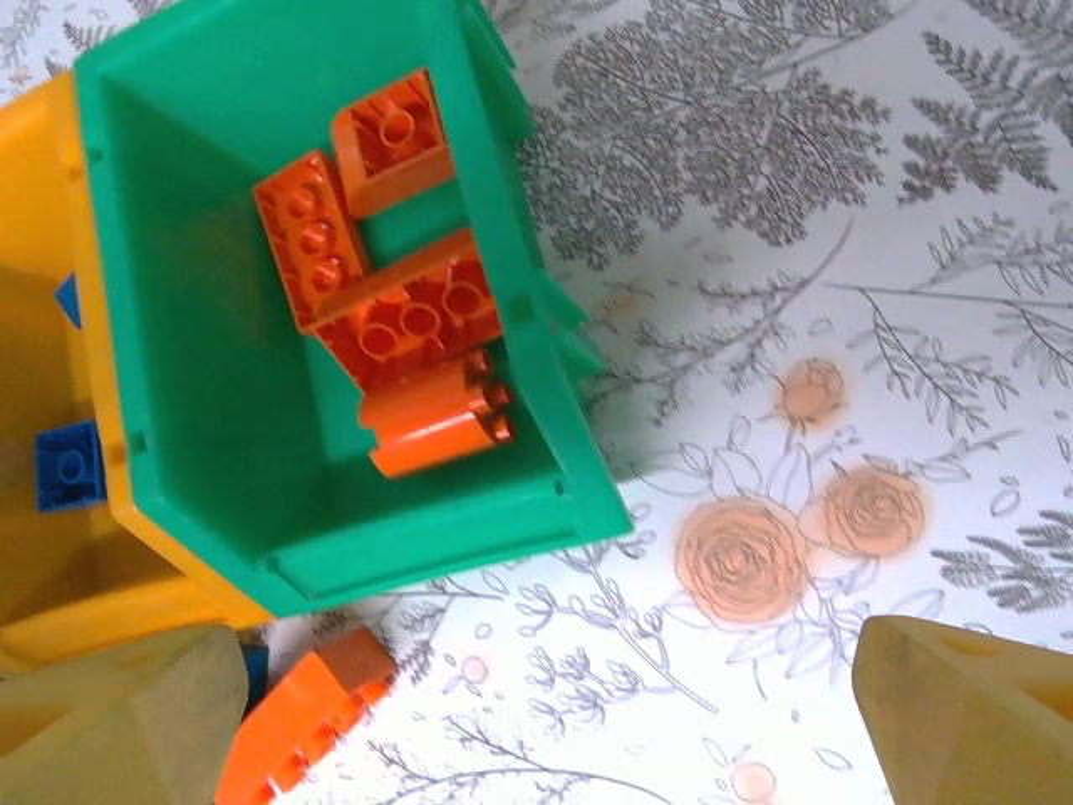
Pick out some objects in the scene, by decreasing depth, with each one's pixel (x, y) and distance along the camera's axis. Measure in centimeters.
1. yellow plastic bin: [72, 582]; 25.9 cm
2. blue toy brick: [69, 470]; 25.5 cm
3. blue toy brick: [67, 297]; 25.0 cm
4. orange toy brick: [317, 252]; 23.7 cm
5. orange toy brick: [389, 145]; 22.7 cm
6. orange toy brick: [435, 304]; 21.1 cm
7. orange toy brick: [327, 693]; 20.5 cm
8. green plastic bin: [245, 445]; 20.4 cm
9. orange toy brick: [453, 410]; 19.8 cm

